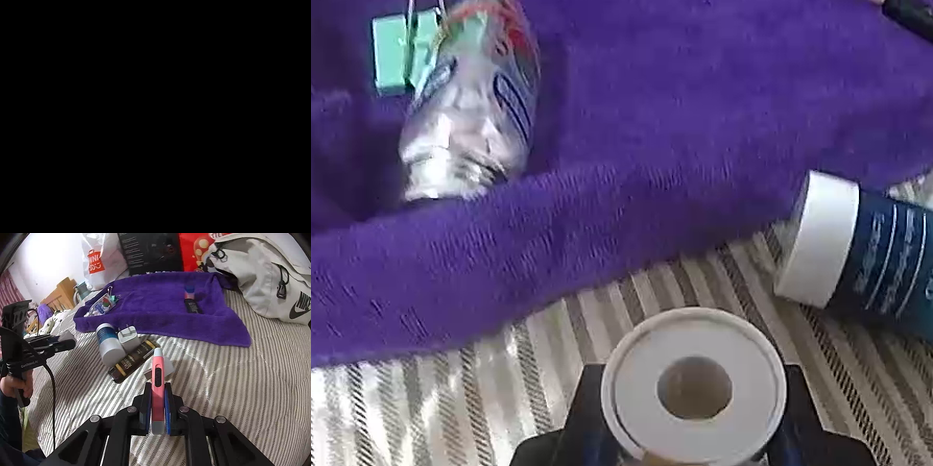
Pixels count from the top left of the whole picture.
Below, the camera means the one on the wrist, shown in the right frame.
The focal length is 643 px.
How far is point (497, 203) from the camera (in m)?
0.144
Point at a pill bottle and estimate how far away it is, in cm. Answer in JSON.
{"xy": [472, 103], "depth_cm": 16.2}
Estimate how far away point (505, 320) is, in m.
0.160
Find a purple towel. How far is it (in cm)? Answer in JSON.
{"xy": [701, 41], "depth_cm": 25.0}
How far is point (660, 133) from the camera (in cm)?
21.3
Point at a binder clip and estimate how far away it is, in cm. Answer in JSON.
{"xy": [409, 30], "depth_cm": 20.4}
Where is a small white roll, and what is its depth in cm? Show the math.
Pixel: (696, 390)
Edge pixels: (605, 367), (768, 442)
Apparent size = sqrt((768 - 605)^2 + (442 - 367)^2) = 179 px
Real size ≈ 2.9 cm
Distance = focal length * real size / apparent size = 643 * 2.9 / 179 = 10.4 cm
